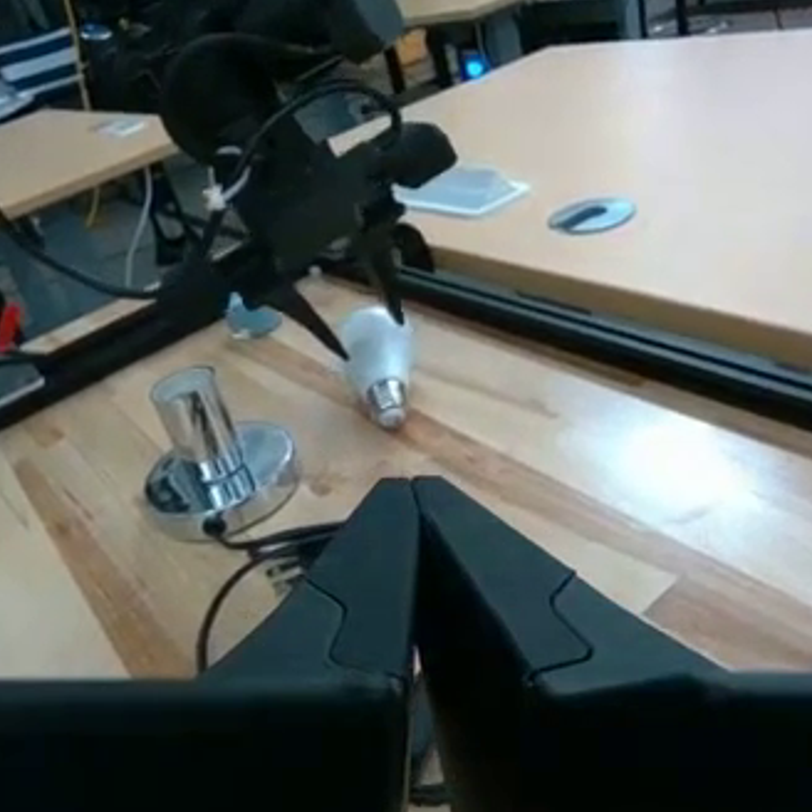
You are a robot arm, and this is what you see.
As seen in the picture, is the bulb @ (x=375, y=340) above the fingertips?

yes

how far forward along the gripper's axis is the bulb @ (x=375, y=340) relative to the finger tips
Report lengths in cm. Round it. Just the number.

42

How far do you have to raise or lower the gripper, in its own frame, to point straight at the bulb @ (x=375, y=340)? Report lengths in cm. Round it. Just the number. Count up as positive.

-11

